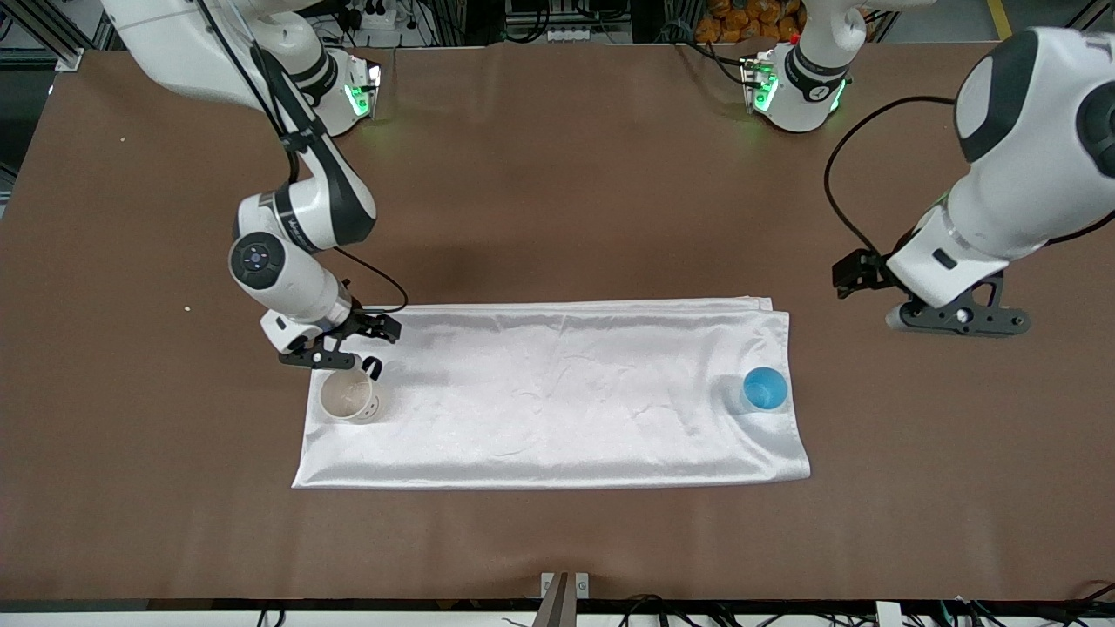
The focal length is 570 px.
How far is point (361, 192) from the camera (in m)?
0.759
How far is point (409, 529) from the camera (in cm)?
99.5
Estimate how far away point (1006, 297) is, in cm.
111.8
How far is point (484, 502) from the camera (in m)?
1.007
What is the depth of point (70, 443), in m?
1.058
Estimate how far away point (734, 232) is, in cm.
117.4
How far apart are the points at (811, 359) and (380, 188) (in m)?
0.940
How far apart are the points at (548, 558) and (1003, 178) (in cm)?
81.6
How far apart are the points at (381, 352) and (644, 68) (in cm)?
85.9
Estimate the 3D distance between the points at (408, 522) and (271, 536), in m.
0.237
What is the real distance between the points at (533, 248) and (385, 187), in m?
0.355
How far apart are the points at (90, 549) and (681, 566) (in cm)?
101.7
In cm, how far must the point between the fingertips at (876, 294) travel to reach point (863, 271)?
11.8
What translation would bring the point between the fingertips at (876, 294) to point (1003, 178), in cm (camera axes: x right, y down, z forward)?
-5.4, -8.1, -27.5
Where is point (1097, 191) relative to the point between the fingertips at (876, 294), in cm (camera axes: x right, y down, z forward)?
-2.7, -6.1, -32.2
